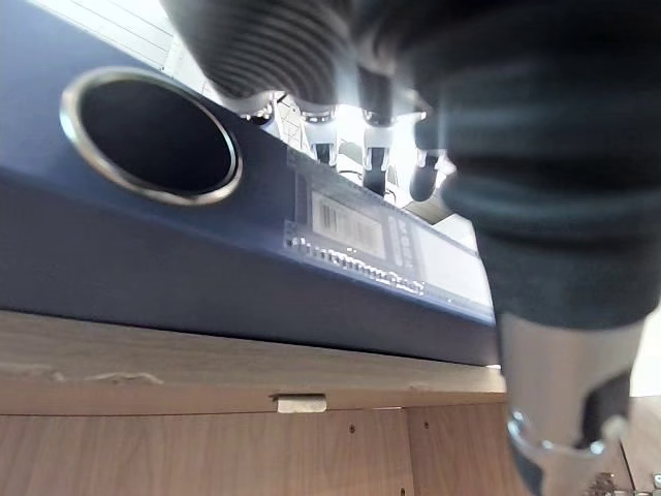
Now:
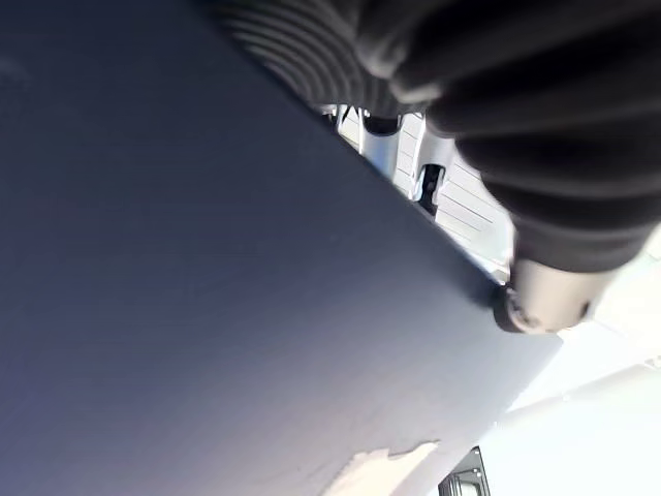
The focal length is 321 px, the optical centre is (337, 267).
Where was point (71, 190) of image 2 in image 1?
out of view
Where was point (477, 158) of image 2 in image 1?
on the gripper
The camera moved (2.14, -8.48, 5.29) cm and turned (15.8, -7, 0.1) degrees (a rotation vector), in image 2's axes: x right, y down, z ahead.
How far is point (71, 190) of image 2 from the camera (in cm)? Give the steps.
Same point in image 1: out of view, so can't triangulate
Estimated depth: about 5.7 cm
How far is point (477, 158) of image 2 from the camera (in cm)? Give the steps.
Same point in image 1: it moves with the camera, so can't triangulate
Estimated depth: about 6.7 cm
